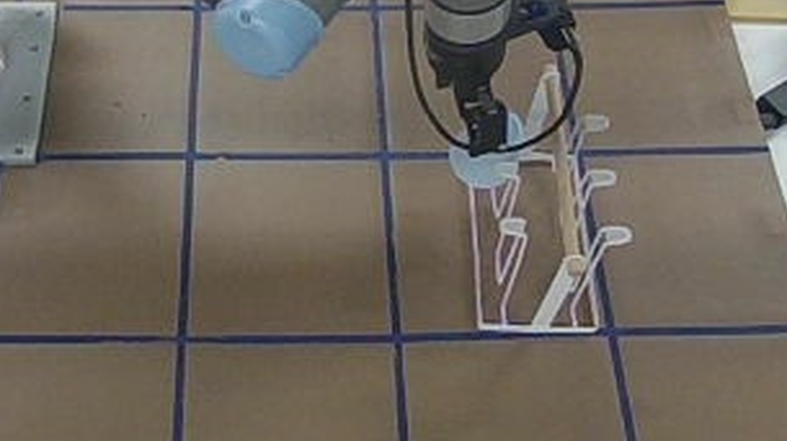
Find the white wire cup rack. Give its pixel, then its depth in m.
(535, 246), 1.107 m
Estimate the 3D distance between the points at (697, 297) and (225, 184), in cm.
56.0
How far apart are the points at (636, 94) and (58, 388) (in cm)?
79.6
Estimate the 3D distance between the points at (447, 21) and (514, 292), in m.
0.382
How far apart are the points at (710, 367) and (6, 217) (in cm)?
81.7
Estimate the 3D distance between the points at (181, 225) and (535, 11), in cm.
48.2
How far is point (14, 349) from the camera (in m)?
1.054
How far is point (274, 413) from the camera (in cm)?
101.8
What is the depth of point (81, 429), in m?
1.011
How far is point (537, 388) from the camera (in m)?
1.026
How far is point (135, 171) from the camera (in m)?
1.165
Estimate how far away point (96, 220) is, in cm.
113.3
